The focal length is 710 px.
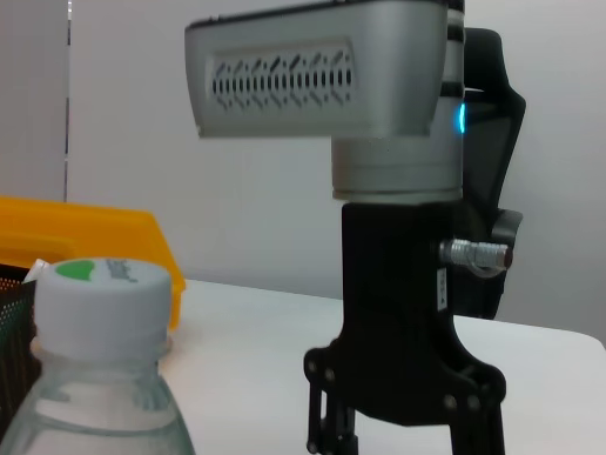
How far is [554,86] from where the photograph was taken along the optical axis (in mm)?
2345

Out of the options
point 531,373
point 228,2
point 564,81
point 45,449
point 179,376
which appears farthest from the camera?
point 564,81

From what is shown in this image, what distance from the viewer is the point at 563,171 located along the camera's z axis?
2395 millimetres

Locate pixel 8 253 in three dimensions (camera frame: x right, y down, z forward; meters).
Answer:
(-0.201, 0.018, 0.484)

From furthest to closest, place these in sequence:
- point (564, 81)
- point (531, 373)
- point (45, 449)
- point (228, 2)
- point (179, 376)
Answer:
point (564, 81) > point (228, 2) > point (531, 373) > point (179, 376) > point (45, 449)

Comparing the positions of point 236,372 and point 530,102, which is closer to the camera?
point 236,372

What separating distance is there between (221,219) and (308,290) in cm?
13.8

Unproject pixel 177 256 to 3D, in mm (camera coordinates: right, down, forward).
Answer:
(-155, 36, 880)

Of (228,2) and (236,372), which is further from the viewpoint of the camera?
(228,2)

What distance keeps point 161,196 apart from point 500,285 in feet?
4.299

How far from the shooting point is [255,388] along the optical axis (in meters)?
0.558

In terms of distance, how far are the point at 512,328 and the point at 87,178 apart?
1.705 feet

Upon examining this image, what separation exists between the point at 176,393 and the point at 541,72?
2.090 meters

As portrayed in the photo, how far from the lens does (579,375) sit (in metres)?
0.645

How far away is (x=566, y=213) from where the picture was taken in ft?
7.946

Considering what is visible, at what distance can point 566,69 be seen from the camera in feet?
7.656

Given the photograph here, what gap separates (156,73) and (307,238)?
10.46 inches

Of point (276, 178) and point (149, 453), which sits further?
point (276, 178)

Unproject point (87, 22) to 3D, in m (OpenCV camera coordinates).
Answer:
(-0.254, -0.241, 0.833)

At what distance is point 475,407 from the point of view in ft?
0.833

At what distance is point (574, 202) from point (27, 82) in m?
2.029

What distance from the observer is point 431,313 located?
0.260 meters

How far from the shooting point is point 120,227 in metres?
0.600
